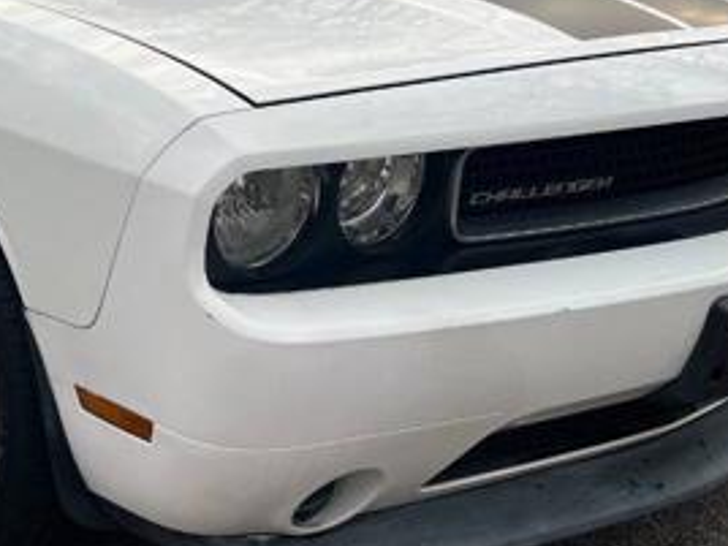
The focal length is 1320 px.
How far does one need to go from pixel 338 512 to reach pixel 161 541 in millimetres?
279

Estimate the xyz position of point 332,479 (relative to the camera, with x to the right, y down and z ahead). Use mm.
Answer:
(-47, 292, 1890)

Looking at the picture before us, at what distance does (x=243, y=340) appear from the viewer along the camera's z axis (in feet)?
5.60

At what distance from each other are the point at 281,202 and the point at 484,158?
0.32 meters

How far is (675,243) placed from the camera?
2.16 meters

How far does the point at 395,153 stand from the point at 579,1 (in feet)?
2.50

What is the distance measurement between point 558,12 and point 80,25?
0.82 m

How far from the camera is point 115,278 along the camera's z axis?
179cm

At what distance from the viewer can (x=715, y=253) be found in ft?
7.10

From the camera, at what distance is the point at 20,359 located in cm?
203

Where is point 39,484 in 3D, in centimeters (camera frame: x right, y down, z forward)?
(-54, 35, 214)

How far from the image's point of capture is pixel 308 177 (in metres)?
1.82

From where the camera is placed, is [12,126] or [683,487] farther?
[683,487]

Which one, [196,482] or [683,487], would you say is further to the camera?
[683,487]

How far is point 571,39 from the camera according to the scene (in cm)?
211

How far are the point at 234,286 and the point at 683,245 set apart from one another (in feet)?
2.53

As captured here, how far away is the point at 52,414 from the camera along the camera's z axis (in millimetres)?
2037

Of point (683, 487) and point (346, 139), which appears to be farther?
point (683, 487)

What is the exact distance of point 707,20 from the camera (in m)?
2.41

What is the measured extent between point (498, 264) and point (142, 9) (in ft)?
2.27

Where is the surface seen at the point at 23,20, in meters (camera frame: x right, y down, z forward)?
(-0.54, -0.40, 2.02)
